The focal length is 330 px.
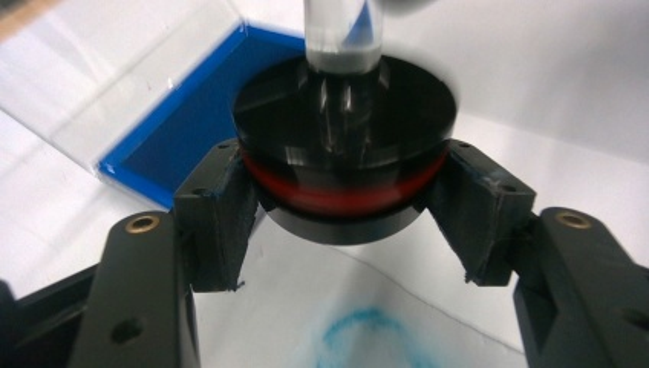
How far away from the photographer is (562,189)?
0.493ft

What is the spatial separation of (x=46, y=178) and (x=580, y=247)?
25.4 centimetres

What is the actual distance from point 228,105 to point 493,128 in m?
0.145

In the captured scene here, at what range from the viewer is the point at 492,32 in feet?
0.701

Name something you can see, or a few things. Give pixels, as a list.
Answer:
- red ring (345, 197)

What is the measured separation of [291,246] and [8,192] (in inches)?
7.02

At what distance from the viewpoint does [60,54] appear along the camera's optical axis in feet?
0.884

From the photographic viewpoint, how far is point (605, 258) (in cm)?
6.1

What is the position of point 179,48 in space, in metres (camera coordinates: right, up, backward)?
(-0.110, 0.103, -0.251)

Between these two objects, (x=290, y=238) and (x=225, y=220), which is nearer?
(x=225, y=220)

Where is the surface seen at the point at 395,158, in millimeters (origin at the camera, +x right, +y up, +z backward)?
(15, 6, -72)

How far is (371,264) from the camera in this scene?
144 millimetres

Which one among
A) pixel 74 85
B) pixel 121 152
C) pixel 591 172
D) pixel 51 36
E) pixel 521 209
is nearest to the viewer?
pixel 521 209

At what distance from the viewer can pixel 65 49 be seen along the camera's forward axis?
272 millimetres

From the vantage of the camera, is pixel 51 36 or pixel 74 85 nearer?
pixel 74 85

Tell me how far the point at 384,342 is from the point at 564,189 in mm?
106

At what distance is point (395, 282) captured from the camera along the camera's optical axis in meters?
0.139

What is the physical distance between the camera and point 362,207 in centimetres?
7.7
